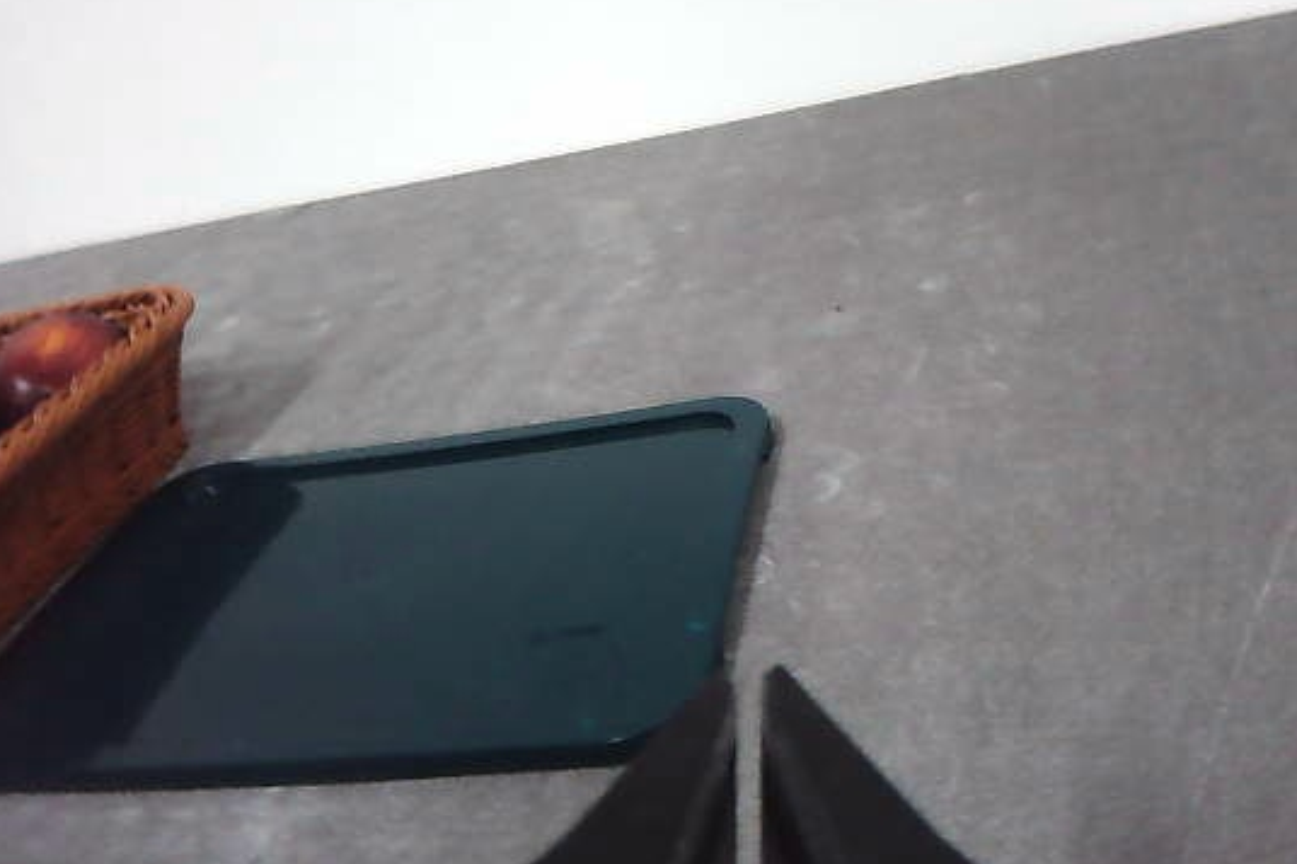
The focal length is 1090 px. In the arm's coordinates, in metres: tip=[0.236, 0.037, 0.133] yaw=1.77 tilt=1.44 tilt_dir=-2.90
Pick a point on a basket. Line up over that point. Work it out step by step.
Basket: at (71, 470)
Spot straight below the gripper: below the picture
Error right in the picture ≈ -0.291 m
Error up in the picture ≈ 0.276 m
Picture right, in the arm's axes = (cos(yaw), sin(yaw)) = (cos(1.77), sin(1.77)) = (-0.198, 0.980)
Picture up, in the arm's axes = (-sin(yaw), cos(yaw)) = (-0.980, -0.198)
Move = error right × picture right + error up × picture up = -0.291 × (-0.198, 0.980) + 0.276 × (-0.980, -0.198) = (-0.213, -0.340) m
New position = tip + move = (0.236, 0.037) + (-0.213, -0.340) = (0.023, -0.303) m
Length of the move = √((-0.213)² + (-0.340)²) = 0.401 m
Already lined up (within 0.02 m)? 0.401 ≥ 0.02, so no
